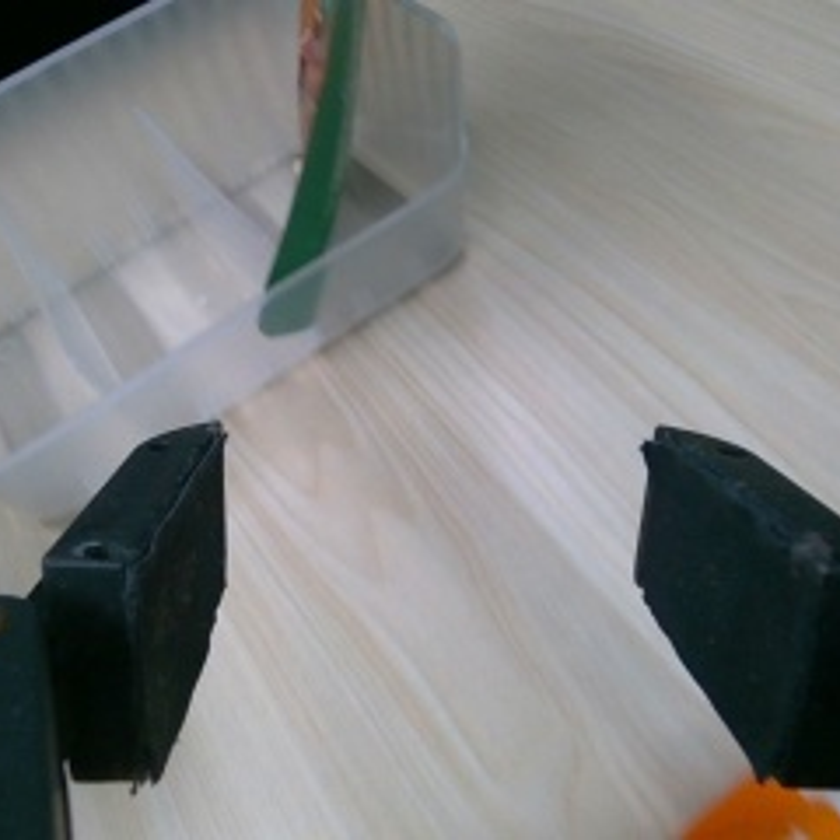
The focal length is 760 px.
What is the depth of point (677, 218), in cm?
31.6
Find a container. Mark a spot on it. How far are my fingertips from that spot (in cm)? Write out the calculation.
Where the fingertips would meet: at (419, 464), depth ≈ 11.2 cm
Container: at (33, 253), depth ≈ 35.2 cm
Forward = object depth - fingertip depth = 35.2 - 11.2 = 24.0 cm
Right of the fingertips ≈ -16.0 cm
Down from the fingertips ≈ -8.4 cm
Distance = √(forward² + right² + down²) = √(24.0² + (-16.0)² + (-8.4)²) = 30.0 cm
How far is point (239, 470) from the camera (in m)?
0.292
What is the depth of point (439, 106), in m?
0.295
